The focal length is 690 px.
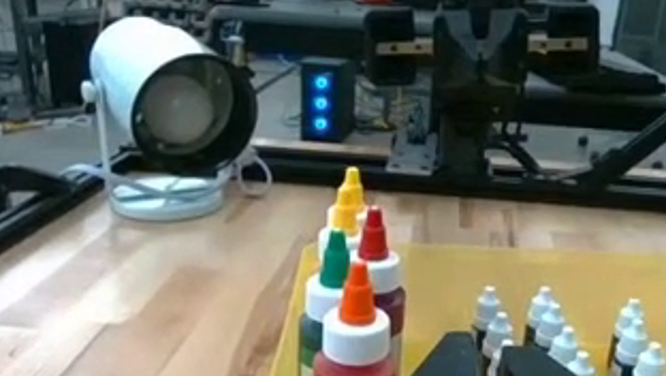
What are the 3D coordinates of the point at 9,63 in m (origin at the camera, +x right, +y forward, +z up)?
(-1.446, 3.419, 0.556)

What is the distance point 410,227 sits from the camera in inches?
22.45

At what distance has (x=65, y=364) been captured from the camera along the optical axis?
0.391 metres

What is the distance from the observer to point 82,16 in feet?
10.540

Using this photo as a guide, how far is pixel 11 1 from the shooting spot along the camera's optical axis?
128.60 inches

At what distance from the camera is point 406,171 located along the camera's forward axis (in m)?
0.657

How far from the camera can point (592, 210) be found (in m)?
0.614

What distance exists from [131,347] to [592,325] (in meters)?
0.261

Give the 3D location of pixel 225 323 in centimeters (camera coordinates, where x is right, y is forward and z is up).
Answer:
(-6.4, 42.8, -8.3)

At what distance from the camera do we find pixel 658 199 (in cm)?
64.1

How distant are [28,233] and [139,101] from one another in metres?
0.137

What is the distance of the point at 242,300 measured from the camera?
17.97 inches

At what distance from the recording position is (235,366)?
38.7 cm

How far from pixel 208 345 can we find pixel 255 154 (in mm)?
295

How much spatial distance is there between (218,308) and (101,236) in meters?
0.147

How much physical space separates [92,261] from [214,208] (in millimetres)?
118

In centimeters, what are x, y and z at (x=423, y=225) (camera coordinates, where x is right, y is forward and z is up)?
(7.7, 57.6, -3.1)
